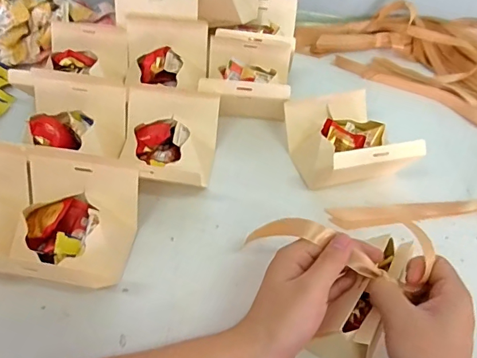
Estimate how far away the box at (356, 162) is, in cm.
57.9
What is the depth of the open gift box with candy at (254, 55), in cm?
65.7
